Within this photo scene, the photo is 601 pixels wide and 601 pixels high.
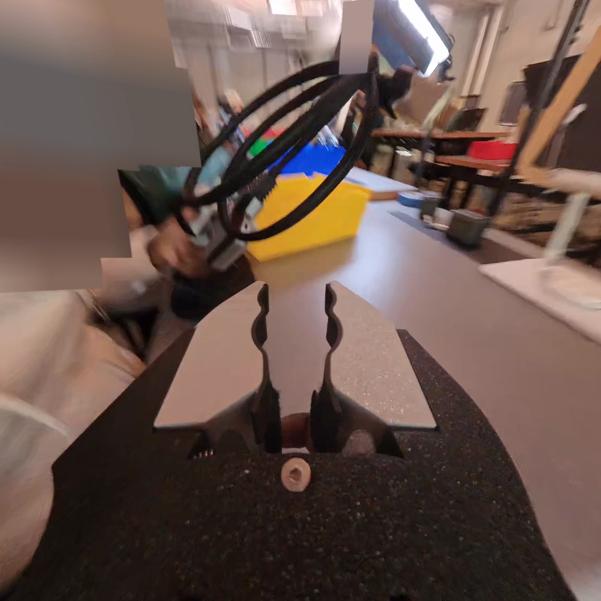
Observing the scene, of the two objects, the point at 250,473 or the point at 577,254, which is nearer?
the point at 250,473

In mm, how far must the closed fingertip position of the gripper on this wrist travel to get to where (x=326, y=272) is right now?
313

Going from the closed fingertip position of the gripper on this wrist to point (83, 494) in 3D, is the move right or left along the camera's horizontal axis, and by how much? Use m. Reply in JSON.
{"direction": "left", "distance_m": 0.041}

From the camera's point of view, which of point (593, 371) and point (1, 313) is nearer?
point (1, 313)

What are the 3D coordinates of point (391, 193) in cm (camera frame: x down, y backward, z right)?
(-35.9, -84.6, 30.4)

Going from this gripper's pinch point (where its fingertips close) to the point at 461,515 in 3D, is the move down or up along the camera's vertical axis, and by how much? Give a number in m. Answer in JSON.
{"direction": "down", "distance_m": 0.047}

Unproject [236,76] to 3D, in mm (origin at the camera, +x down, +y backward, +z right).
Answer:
(-4357, -4898, -1250)

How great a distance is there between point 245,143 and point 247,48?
6.528m

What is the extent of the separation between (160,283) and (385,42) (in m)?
1.101

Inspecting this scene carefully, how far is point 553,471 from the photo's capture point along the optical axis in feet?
0.659

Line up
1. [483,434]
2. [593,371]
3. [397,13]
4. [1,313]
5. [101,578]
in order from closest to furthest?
[101,578] < [483,434] < [1,313] < [593,371] < [397,13]

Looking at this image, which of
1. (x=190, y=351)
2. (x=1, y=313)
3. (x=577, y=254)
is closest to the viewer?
(x=190, y=351)

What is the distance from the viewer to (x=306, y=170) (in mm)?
965

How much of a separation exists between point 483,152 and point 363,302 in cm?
251.9

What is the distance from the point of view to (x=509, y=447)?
8.47 inches

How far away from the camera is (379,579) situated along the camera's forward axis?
0.038 meters

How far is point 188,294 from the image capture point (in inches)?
13.83

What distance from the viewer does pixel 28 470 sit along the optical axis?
169 mm

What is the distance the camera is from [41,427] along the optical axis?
6.74 inches

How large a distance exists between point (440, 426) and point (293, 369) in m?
0.219

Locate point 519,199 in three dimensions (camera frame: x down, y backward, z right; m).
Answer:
(-1.273, -3.170, 2.749)

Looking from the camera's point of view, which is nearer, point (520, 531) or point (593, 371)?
point (520, 531)

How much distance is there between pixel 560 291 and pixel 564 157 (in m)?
0.195

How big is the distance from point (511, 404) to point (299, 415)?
0.682 ft

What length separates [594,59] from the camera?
0.343 m

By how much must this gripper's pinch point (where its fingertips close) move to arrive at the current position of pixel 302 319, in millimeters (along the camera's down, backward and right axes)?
(34, -199, 5)

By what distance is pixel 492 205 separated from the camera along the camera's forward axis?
1429 millimetres
